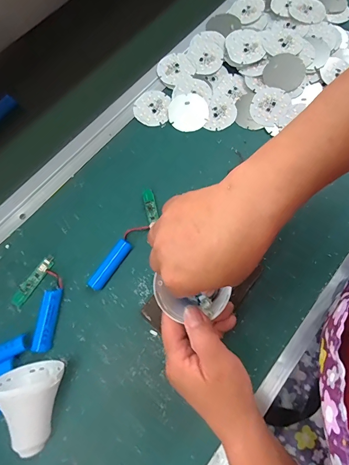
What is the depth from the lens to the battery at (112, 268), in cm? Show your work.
Opposite edges: (128, 242), (91, 289)
True size across the line of sight ≈ 7.6 cm
Apparent size = √((128 − 91)² + (289 − 242)²) = 60 px
Focal length ≈ 310 px
Distance from the camera = focal length × true size ÷ apparent size = 310 × 7.6 ÷ 60 = 39.3 cm
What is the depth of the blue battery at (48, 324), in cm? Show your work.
Opposite edges: (53, 289), (40, 353)
True size across the line of sight ≈ 7.8 cm
Apparent size = √((53 − 40)² + (353 − 289)²) = 65 px
Distance from the camera = focal length × true size ÷ apparent size = 310 × 7.8 ÷ 65 = 37.2 cm
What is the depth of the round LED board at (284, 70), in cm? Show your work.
Opposite edges: (262, 73), (305, 72)
True size across the line of sight ≈ 6.5 cm
Apparent size = √((305 − 262)² + (73 − 72)²) = 43 px
Distance from the camera = focal length × true size ÷ apparent size = 310 × 6.5 ÷ 43 = 46.9 cm
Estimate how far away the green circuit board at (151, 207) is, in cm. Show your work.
Opposite edges: (146, 189), (155, 222)
True size across the line of sight ≈ 4.6 cm
Apparent size = √((155 − 146)² + (222 − 189)²) = 34 px
Distance from the camera = focal length × true size ÷ apparent size = 310 × 4.6 ÷ 34 = 41.9 cm
